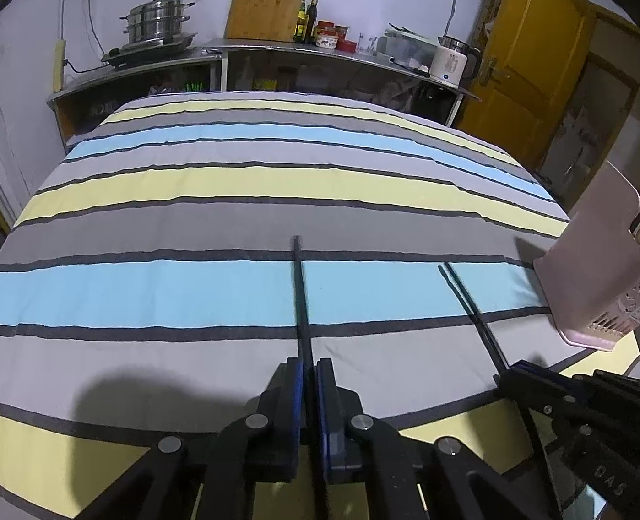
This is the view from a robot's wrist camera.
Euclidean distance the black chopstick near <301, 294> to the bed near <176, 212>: 106 mm.
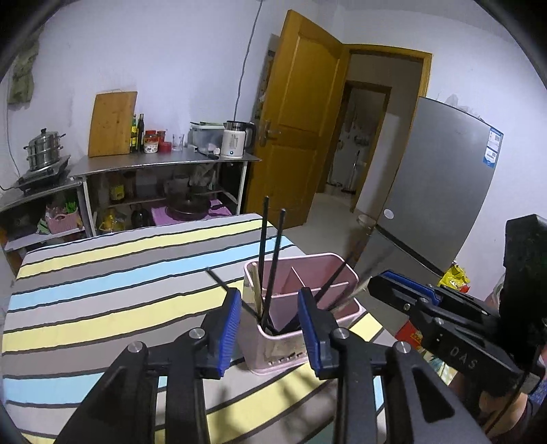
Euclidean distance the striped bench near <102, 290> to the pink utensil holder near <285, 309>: 340 mm.
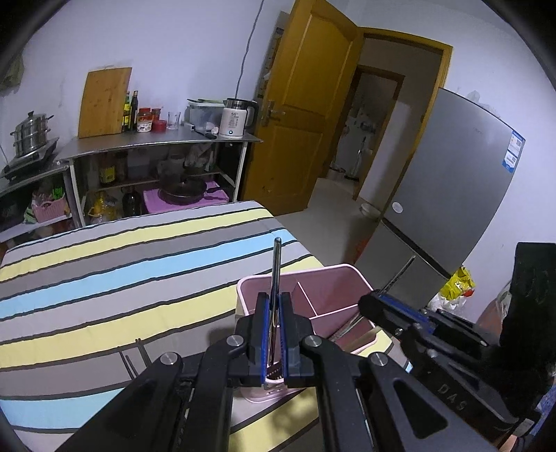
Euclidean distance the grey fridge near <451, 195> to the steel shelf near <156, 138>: 1463 mm.
